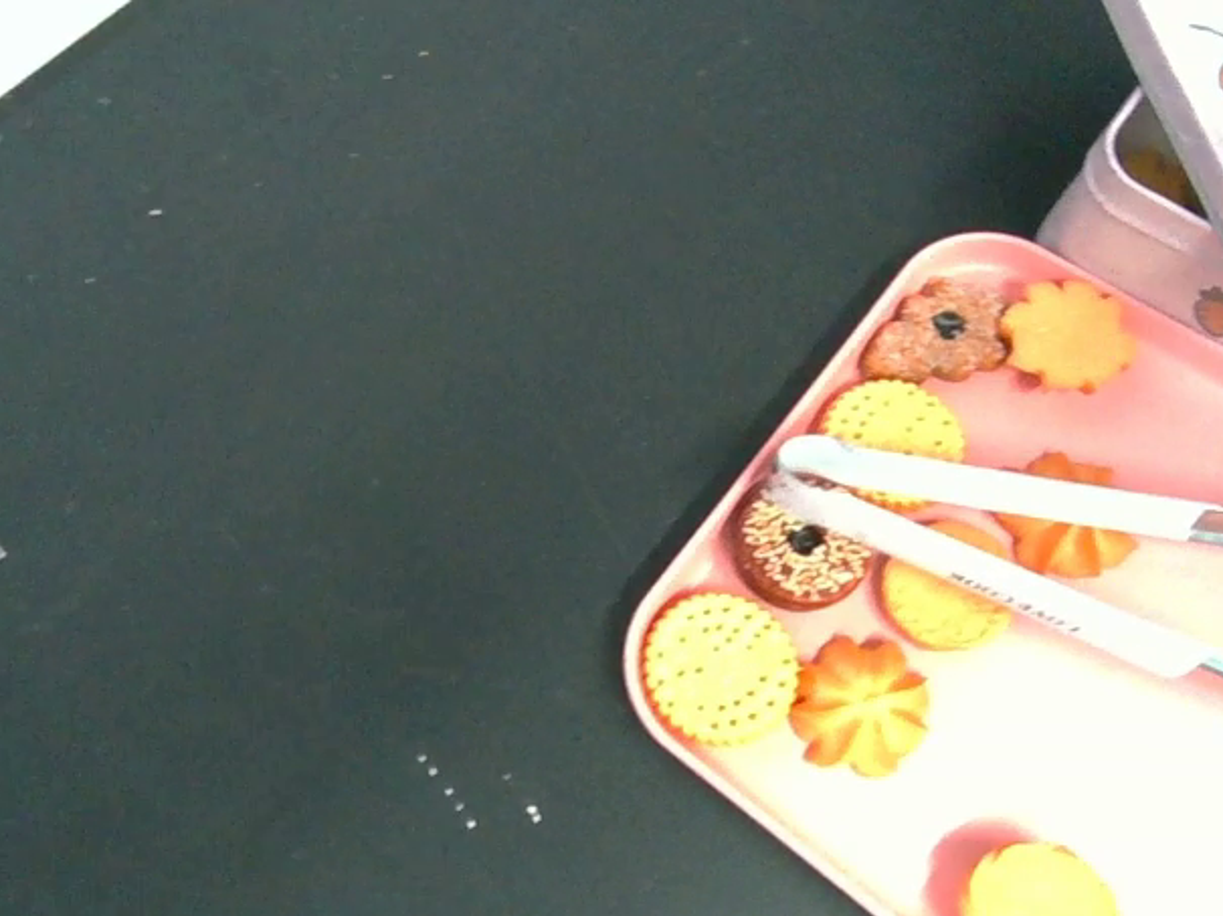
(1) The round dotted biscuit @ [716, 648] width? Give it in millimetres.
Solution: About 48 mm.
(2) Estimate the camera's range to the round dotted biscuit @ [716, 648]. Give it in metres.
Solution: Looks like 0.280 m.
